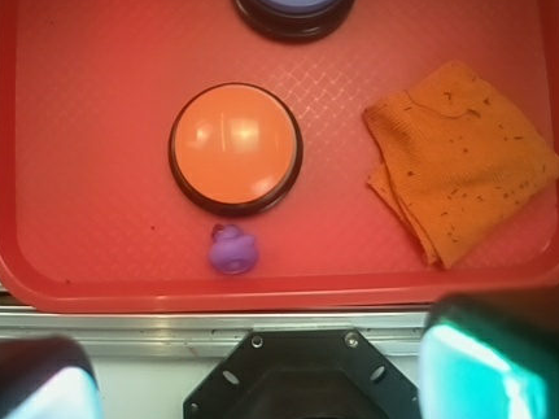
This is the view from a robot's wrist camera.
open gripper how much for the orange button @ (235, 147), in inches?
3.2 in
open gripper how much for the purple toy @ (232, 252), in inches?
1.1 in
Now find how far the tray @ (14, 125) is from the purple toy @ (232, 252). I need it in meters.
0.172 m
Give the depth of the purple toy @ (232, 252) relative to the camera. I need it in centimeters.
26.4 cm
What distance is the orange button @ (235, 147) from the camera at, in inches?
10.1 in
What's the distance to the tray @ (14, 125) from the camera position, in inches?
11.1 in
